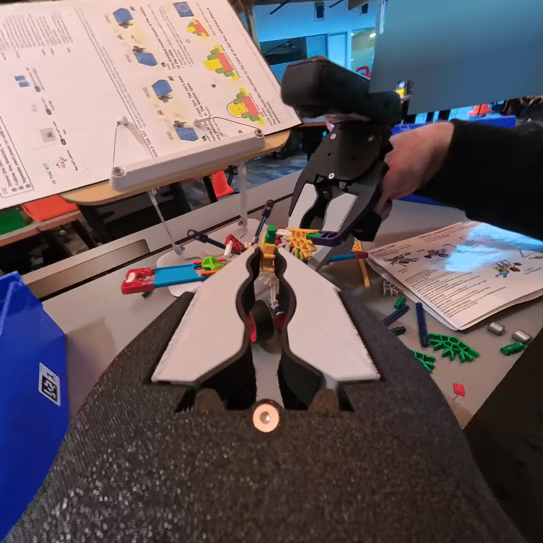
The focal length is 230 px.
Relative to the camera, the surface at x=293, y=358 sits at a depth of 6.9 centimeters.
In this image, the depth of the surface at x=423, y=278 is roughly 26.4 centimeters.
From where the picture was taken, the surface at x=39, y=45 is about 29.5 centimeters away.
